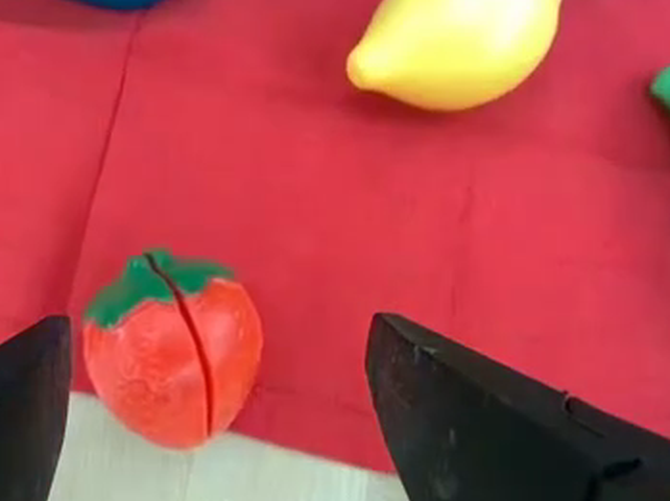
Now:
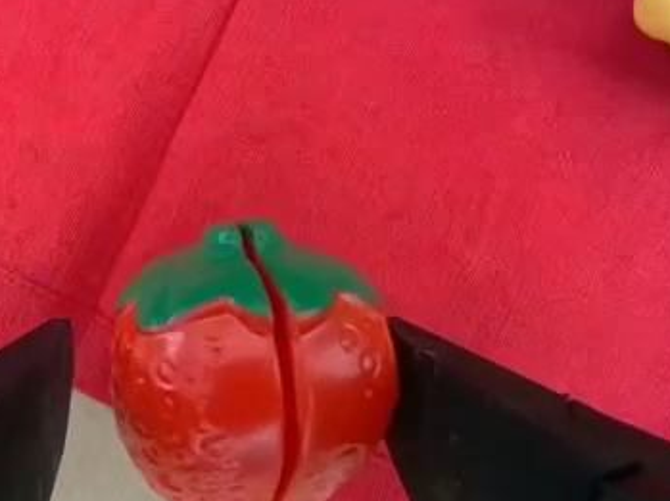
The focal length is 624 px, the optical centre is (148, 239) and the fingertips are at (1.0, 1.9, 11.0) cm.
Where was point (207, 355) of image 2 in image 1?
[146, 333]
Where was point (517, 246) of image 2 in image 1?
[326, 231]
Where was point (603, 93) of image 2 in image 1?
[357, 126]
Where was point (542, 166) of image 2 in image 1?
[331, 179]
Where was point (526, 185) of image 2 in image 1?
[323, 192]
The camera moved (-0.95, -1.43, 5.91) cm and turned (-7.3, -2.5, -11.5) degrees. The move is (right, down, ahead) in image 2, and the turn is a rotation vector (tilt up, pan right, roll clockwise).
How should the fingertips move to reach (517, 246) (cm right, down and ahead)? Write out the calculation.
Match in image 1: (326, 231)
Lens distortion: small
Without the rotation = (326, 231) rotated by (7.3, 2.5, 11.5) degrees = (363, 190)
Disparity in x = 363 - 517 = -154 px
Pixels from centre = 363 - 148 = 215 px
Depth = (focal length * move right - pixels from centre * move ahead) / disparity = (624 * (-0.95) - 215 * 5.91) / (-154) = (-592.8 - 1270.65) / (-154) = -1863.45 / (-154) = 12.1 cm
Right of the camera = (x - centre x) * depth / focal length = (517 - 148) * 12.1 / 624 = 7.2 cm
Down from the camera = (y - centre y) * depth / focal length = (246 - 239) * 12.1 / 624 = 0.1 cm
From the fingertips = (right, down, depth) - fingertips = (7.2, 0.1, 12.1) - (1.0, 1.9, 11.0) = (6.2, -1.8, 1.1) cm
Between the fingers? no
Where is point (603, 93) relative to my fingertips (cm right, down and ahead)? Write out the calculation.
Match in image 1: (357, 126)
Lens distortion: small
Without the rotation = (357, 126) rotated by (7.3, 2.5, 11.5) degrees = (421, 89)
Disparity in x = 421 - 603 = -182 px
Pixels from centre = 421 - 148 = 273 px
Depth = (focal length * move right - pixels from centre * move ahead) / disparity = (624 * (-0.95) - 273 * 5.91) / (-182) = (-592.8 - 1613.43) / (-182) = -2206.23 / (-182) = 12.1 cm
Right of the camera ~ 9.0 cm
Down from the camera ~ -2.9 cm
From the fingertips = (right, down, depth) - fingertips = (9.0, -2.9, 12.1) - (1.0, 1.9, 11.0) = (8.0, -4.8, 1.1) cm
Between the fingers? no
